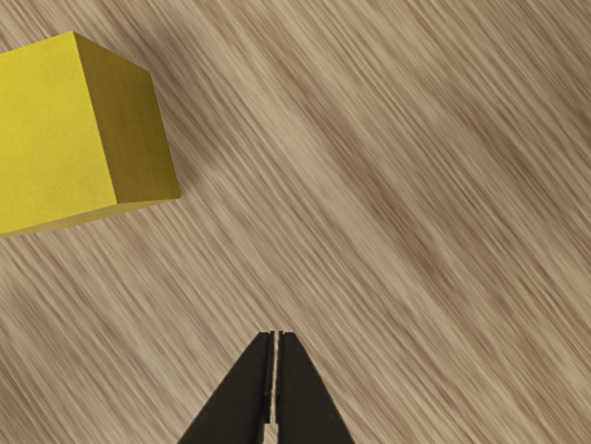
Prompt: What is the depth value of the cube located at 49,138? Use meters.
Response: ~0.162 m

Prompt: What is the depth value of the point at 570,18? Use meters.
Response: ~0.192 m

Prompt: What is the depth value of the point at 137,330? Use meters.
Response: ~0.228 m

